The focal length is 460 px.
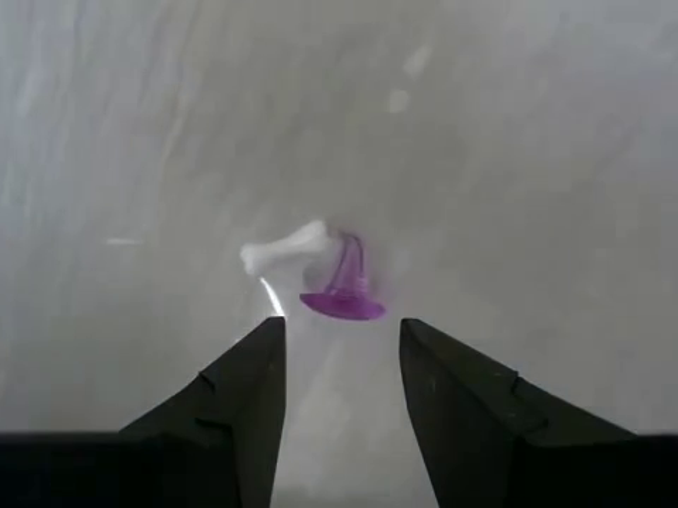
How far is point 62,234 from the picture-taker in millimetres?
121

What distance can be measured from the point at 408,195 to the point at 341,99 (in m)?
0.03

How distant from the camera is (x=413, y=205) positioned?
12.5 centimetres

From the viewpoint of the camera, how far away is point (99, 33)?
10.2 centimetres

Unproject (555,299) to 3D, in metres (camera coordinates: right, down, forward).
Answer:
(0.064, 0.014, 0.141)

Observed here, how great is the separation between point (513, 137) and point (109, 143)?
0.10 meters

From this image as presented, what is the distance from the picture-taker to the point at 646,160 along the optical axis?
12.5cm

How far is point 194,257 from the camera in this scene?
0.416 ft

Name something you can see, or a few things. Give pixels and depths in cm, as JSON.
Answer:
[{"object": "purple hat-shaped trinket", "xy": [341, 288], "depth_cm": 13.2}, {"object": "white bone", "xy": [281, 253], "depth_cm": 12.8}]

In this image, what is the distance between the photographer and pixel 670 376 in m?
0.16

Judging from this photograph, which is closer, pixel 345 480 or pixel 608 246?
pixel 608 246

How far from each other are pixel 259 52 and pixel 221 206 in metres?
0.04

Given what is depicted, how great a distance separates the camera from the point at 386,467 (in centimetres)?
16.7

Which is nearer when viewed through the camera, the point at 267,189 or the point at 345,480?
the point at 267,189

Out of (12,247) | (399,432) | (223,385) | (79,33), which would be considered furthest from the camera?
(399,432)

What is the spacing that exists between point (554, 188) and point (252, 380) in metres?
0.10

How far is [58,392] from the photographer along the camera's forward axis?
0.471 ft

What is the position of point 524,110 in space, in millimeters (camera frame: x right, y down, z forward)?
(46, -35, 117)
